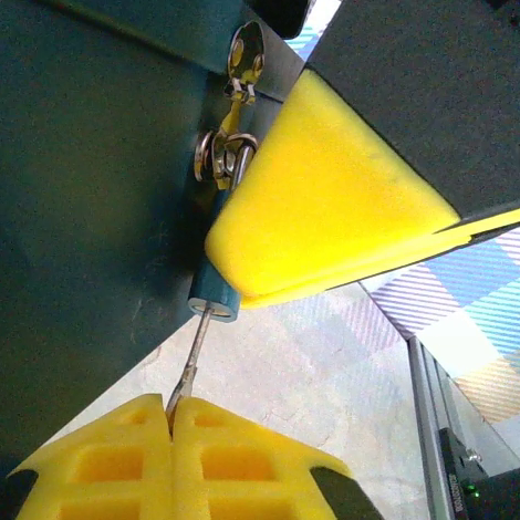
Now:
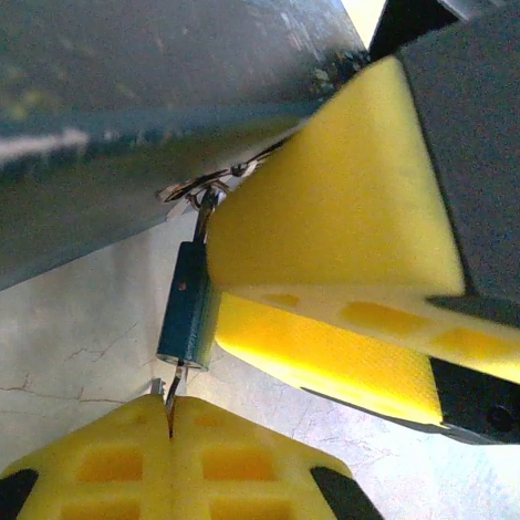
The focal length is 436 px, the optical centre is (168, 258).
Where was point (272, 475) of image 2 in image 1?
on the gripper
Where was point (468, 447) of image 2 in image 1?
[365, 417]
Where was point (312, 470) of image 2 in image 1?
on the gripper
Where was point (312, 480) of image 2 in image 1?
on the gripper
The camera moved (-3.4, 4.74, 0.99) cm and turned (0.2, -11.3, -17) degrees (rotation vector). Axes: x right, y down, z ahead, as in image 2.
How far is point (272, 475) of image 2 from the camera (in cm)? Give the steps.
In image 1: it moves with the camera, so can't triangulate
Depth by eye ≈ 6.4 cm
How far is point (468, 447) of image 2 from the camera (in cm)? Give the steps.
In image 1: (365, 417)
Lens distortion: small
With the camera's turn undone = (365, 417) rotated by (-0.2, 11.3, 17) degrees = (414, 505)
Disparity in y = 505 - 447 = 58 px
Pixels from centre = 505 - 258 = 247 px
Depth = (focal length × move down - pixels from centre × move ahead) / disparity = (436 × 4.74 - 247 × 0.99) / 58 = (2066.64 - 244.53) / 58 = 1822.11 / 58 = 31.4 cm
